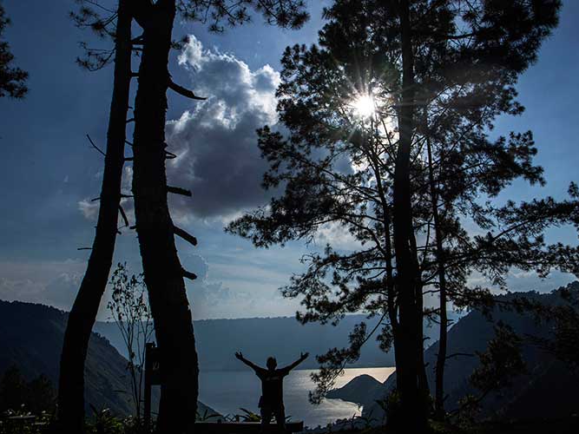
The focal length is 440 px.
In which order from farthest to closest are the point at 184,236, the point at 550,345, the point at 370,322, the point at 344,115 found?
the point at 370,322, the point at 344,115, the point at 550,345, the point at 184,236

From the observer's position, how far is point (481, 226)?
33.2 feet

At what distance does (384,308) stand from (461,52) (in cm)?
681

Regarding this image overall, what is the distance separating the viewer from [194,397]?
3516 mm

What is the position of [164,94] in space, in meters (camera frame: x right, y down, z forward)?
(-1.19, -1.17, 4.25)

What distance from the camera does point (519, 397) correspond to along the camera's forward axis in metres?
78.2

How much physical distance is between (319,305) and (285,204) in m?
2.67

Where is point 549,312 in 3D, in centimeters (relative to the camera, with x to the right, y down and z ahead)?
(562, 206, 935)

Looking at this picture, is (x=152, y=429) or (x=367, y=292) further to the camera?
(x=367, y=292)

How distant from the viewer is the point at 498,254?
9.45m

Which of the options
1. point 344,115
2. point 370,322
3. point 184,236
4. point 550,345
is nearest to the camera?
point 184,236

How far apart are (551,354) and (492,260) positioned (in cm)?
232

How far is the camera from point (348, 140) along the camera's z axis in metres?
9.94

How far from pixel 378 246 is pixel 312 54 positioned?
4.85m

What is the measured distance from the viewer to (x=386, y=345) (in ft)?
40.8

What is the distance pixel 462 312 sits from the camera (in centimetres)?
1084

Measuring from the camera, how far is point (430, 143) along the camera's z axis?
35.5ft

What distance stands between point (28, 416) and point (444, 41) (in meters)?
10.7

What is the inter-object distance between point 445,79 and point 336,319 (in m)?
6.23

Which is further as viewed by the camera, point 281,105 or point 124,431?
point 281,105

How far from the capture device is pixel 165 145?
4.19 m

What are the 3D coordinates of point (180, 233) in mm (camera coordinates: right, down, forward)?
(-996, 156, 4102)

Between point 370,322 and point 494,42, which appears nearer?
point 494,42
